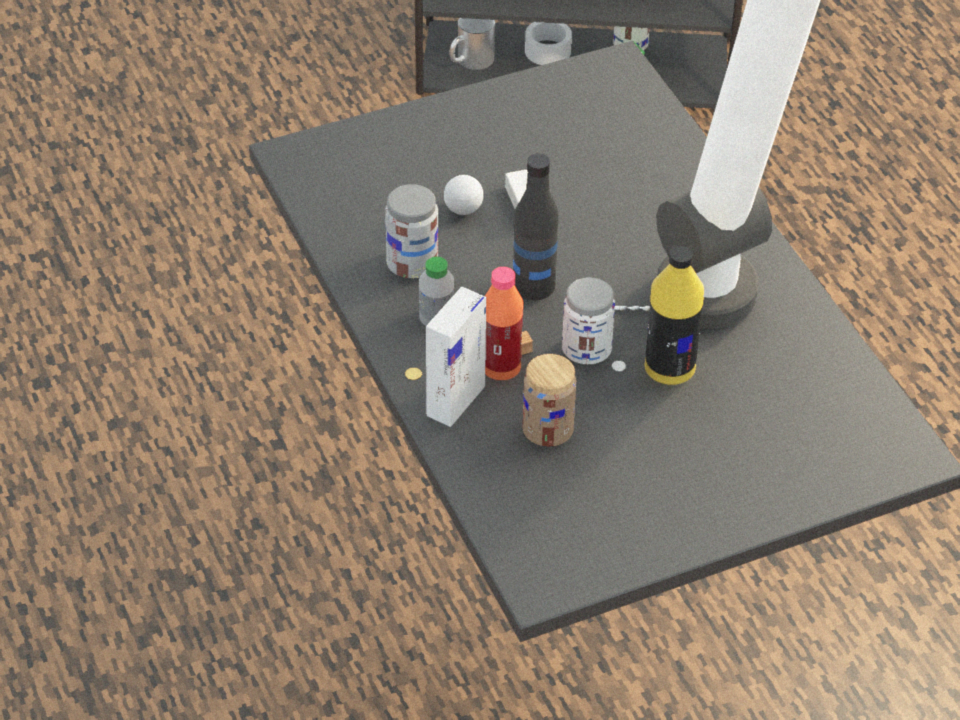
Operator: Is the gap between the camera and the bottle at <434, 288> smaller than 2 metres?
Robot: No.
Operator: From the camera, how far is the box at <455, 356>? [m] Digits only.
Robot: 2.94
Operator: What is the distance between the camera and the jar at <411, 230>? [m] Digits only.
Robot: 3.15
Operator: Measure how far the bottle at <434, 288> and the spot at pixel <819, 302> are from each other. [m] Digits only.
Robot: 0.54
Operator: Of the spot at pixel <737, 185> and the spot at pixel <74, 23>, which sits deeper in the scene?
Robot: spot at pixel <74, 23>
